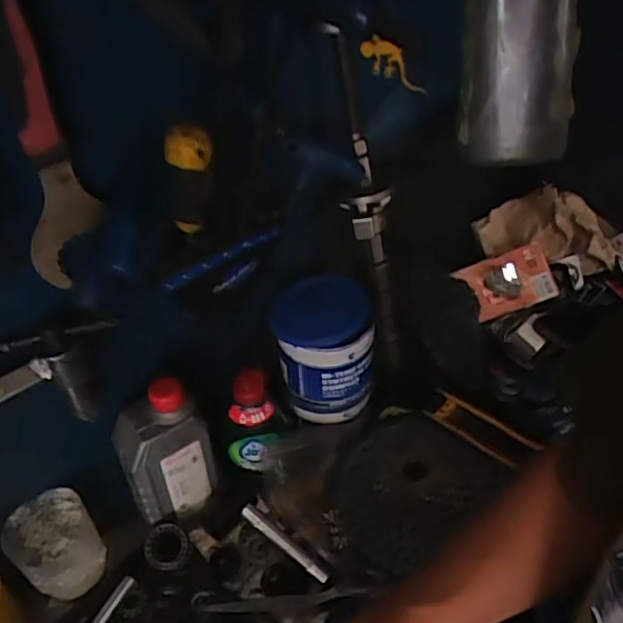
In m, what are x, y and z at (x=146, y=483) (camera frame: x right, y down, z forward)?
(-0.153, 0.160, 0.557)

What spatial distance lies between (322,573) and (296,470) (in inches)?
4.05

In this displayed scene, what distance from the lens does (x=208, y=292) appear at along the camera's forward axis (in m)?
0.539

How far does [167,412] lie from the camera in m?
0.543

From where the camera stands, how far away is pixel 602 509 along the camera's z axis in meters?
0.403

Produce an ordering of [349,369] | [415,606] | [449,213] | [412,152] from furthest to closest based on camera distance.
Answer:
[449,213]
[412,152]
[349,369]
[415,606]

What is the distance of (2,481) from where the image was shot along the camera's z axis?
1.758ft

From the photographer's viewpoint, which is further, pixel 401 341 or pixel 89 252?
pixel 401 341

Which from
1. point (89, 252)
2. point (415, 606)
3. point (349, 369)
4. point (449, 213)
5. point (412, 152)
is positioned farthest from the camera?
point (449, 213)

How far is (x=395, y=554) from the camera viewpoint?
1.846 feet

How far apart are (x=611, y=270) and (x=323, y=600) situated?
537 millimetres

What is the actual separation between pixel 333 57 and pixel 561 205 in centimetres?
40.9

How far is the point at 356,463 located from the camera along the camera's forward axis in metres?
0.635

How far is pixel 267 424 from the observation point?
61.0cm

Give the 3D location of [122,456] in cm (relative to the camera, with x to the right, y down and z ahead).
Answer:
(-18.1, 13.9, 57.4)

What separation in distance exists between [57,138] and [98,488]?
1.200ft

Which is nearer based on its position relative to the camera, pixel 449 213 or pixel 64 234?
pixel 64 234

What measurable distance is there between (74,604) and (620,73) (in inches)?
32.62

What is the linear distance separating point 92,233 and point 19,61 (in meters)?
0.131

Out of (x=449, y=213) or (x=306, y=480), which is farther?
(x=449, y=213)

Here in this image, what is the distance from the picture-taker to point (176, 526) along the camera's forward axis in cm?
60.1

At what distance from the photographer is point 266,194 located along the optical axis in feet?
1.753

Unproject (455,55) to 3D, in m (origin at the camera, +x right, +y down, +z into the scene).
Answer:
(0.151, -0.270, 0.631)
